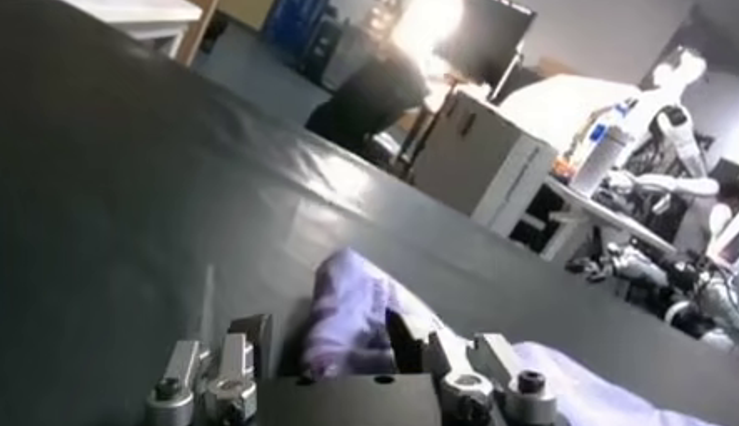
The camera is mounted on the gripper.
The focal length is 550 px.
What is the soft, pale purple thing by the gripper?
It looks like a piece of crumpled cloth.
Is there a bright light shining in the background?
Yes, there is.
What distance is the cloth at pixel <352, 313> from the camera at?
26.0 cm
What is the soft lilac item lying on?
It is lying on a dark, smooth table-like surface.
